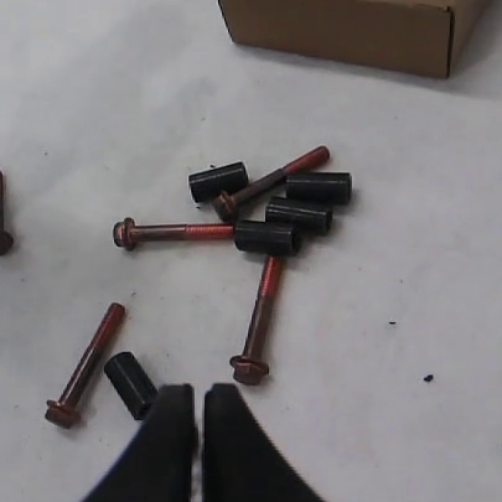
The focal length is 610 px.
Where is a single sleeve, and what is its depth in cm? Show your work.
Position in the image: (129, 384)
Opposite edges: (117, 394), (146, 375)
Span in the image = √((146 − 117)² + (394 − 375)²) = 35 px
Actual span ≈ 1.8 cm
Distance = focal length × actual span ÷ span in the image = 610 × 1.8 ÷ 35 = 31.4 cm
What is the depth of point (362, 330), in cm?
30.3
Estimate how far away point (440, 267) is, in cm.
30.6
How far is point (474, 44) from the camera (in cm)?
36.1
